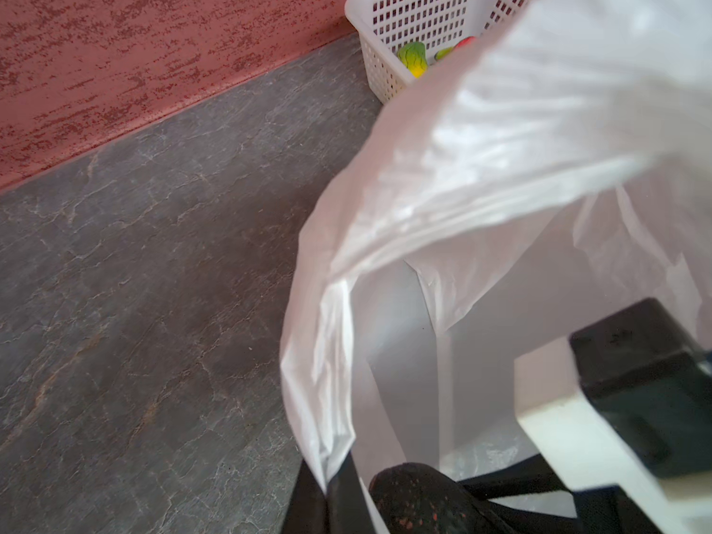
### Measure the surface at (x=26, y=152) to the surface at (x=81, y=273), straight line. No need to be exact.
8 inches.

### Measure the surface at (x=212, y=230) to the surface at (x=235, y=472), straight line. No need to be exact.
10 inches.

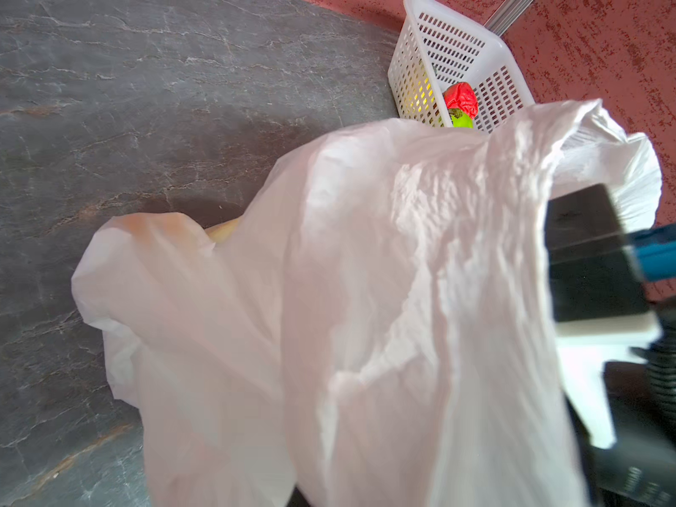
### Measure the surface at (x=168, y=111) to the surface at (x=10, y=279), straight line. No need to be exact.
8 inches.

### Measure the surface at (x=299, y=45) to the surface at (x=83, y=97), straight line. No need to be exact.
12 inches.

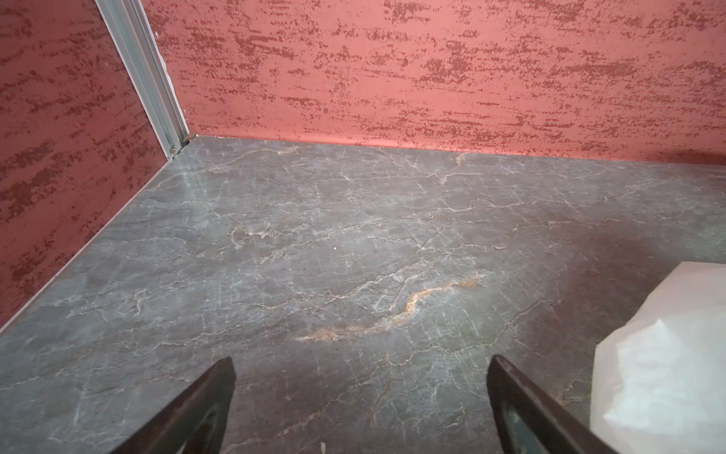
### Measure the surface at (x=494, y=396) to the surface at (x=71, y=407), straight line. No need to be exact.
10 inches.

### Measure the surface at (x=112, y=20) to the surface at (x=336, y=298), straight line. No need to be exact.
17 inches.

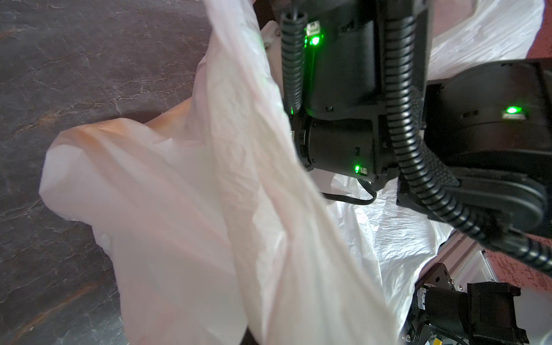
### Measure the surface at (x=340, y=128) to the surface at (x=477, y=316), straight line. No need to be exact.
13 inches.

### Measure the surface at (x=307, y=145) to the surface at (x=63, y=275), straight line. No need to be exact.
10 inches.

